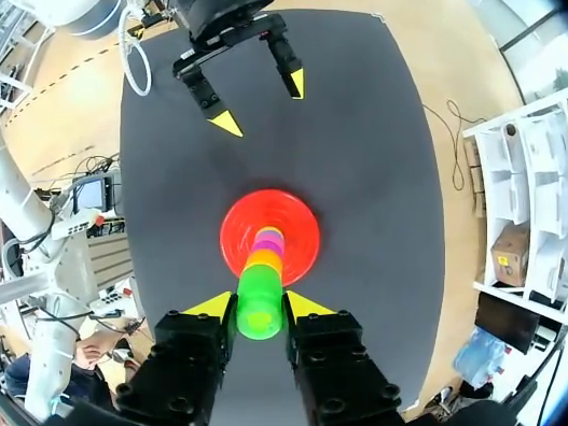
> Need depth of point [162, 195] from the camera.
Close to 38.5 cm.
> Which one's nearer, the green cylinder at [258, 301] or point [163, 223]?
The green cylinder at [258, 301] is closest.
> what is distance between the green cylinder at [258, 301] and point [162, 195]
Roughly 35.4 cm.
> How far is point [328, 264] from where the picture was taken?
It's 40.4 cm away.
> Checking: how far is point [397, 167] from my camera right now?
The depth is 40.8 cm.
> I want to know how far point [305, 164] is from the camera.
39.9 cm from the camera.
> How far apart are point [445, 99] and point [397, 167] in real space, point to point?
Straight line: 138.8 cm.
